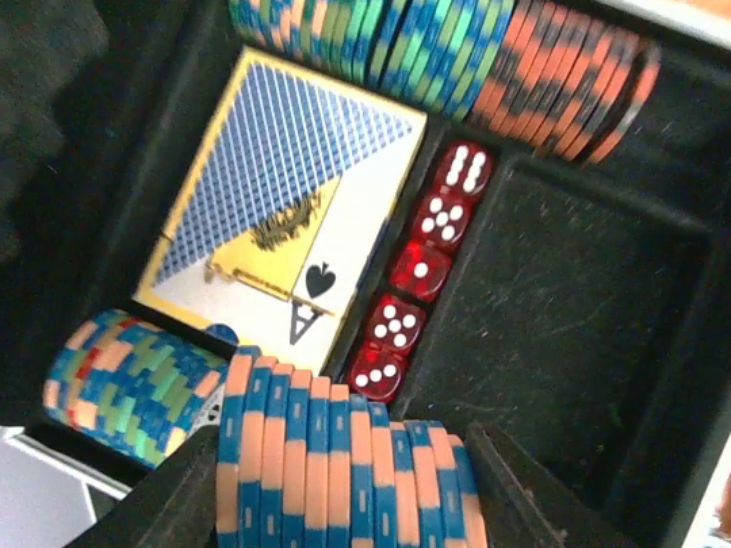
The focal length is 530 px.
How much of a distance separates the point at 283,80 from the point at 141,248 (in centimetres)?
7.2

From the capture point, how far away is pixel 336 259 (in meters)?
0.17

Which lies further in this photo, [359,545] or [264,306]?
[264,306]

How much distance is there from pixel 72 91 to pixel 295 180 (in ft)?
0.23

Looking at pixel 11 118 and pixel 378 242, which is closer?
pixel 11 118

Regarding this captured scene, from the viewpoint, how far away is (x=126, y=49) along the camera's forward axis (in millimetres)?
156

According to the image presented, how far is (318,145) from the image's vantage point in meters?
0.17

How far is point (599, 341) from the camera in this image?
177 millimetres

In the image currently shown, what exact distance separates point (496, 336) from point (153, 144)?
12.7 centimetres

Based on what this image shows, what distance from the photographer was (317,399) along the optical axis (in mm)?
90

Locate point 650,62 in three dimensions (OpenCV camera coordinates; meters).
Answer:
(0.081, -0.060, 0.153)

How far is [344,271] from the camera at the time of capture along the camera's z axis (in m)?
0.17

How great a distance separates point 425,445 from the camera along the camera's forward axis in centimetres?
8.4

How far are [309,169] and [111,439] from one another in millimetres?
104

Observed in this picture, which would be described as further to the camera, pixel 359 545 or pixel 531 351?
pixel 531 351

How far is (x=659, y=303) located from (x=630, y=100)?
6.8 cm

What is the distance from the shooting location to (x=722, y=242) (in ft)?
0.55

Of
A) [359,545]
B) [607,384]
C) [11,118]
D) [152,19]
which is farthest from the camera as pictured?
[607,384]

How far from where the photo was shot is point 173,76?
16.2 centimetres

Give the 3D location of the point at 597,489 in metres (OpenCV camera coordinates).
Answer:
(0.074, 0.068, 0.172)

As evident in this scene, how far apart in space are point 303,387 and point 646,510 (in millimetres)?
128

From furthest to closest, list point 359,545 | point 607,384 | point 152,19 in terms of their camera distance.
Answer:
point 607,384 → point 152,19 → point 359,545

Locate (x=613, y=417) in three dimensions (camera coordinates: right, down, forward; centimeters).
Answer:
(8.1, 4.7, 17.8)
